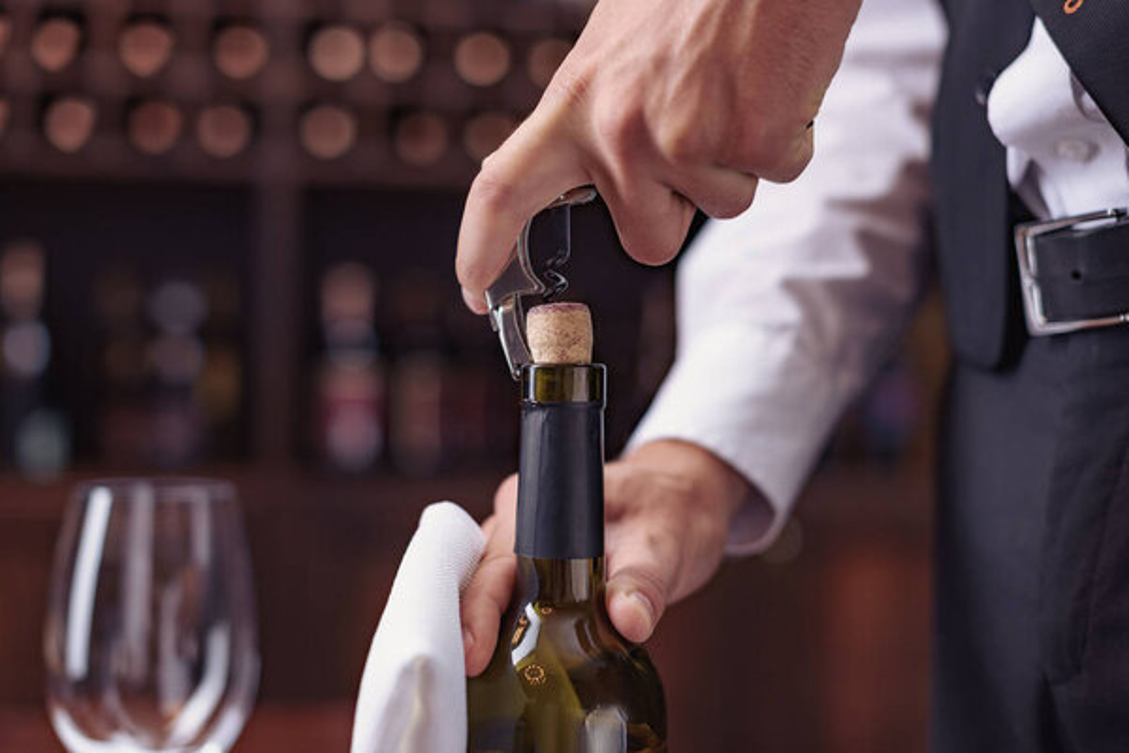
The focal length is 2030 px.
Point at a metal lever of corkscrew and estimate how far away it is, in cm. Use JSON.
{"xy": [525, 287], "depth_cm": 70.8}
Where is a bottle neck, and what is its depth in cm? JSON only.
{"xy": [561, 464], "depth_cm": 68.8}
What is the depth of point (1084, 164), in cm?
86.5
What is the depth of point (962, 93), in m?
0.933
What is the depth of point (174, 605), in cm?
96.7
